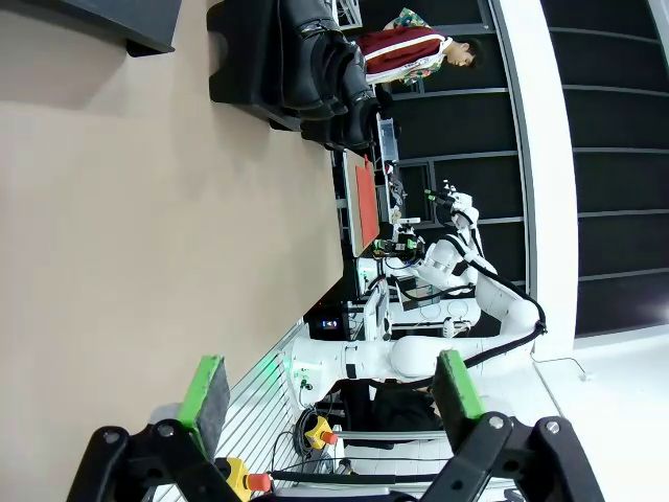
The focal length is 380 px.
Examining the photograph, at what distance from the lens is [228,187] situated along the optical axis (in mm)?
530

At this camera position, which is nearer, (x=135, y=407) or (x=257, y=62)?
(x=135, y=407)

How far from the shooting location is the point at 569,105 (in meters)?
3.645

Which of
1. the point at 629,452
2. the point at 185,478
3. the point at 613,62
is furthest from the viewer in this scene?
the point at 613,62

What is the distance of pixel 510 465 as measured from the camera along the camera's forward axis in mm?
92

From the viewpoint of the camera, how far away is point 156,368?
1.143 feet

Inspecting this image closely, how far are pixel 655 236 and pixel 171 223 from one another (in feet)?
17.339

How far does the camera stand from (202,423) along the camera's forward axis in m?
0.108

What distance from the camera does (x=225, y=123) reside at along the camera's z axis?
522 millimetres

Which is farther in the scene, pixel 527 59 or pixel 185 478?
pixel 527 59

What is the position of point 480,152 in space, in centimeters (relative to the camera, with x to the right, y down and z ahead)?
(181.0, -129.3, 434.0)

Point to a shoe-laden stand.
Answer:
[251,58]

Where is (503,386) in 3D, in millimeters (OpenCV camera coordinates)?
(1859, 1423, 3719)

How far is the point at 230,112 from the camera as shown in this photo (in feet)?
1.764

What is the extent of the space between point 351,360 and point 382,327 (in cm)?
174.1

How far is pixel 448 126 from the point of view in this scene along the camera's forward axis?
14.422 ft

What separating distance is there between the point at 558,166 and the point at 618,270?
1.507 m

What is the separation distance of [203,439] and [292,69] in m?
0.493
